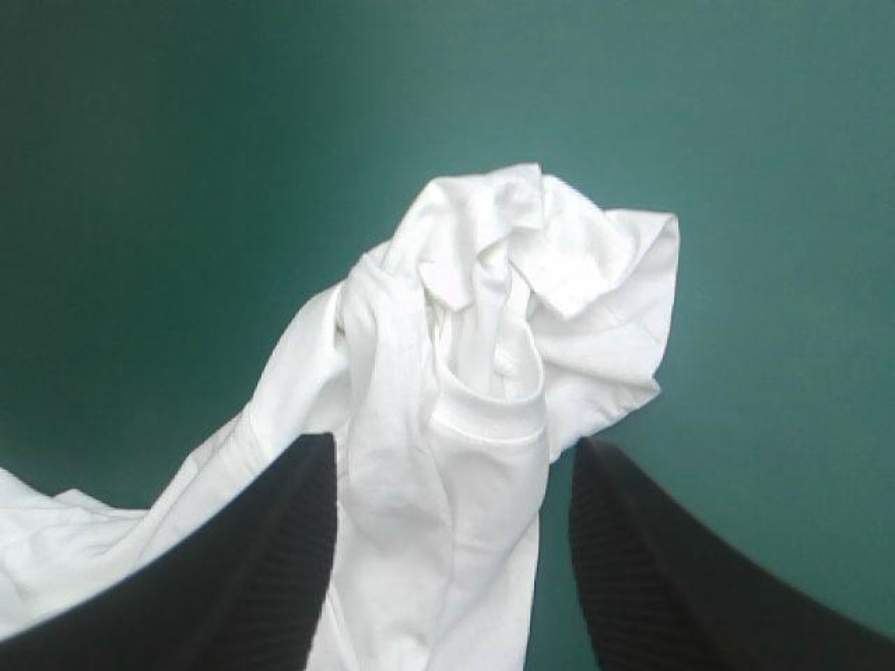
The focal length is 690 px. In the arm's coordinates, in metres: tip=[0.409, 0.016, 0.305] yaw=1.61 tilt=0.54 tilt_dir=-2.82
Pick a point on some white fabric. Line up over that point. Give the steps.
White fabric: at (498, 332)
Where the gripper would land: (519, 440)
Error right in the image ≈ -0.010 m
Error up in the image ≈ 0.050 m
Image right, in the arm's axes = (cos(yaw), sin(yaw)) = (cos(1.61), sin(1.61)) = (-0.039, 0.999)
Image up, in the arm's axes = (-sin(yaw), cos(yaw)) = (-0.999, -0.039)
Move = error right * image right + error up * image up = -0.010 * (-0.039, 0.999) + 0.050 * (-0.999, -0.039) = (-0.050, -0.012) m
New position = tip + move = (0.409, 0.016) + (-0.050, -0.012) = (0.359, 0.004) m
Distance to move = sqrt((-0.050)^2 + (-0.012)^2) = 0.051 m
Lined up before moving (within 0.02 m)? 0.051 >= 0.02, so no
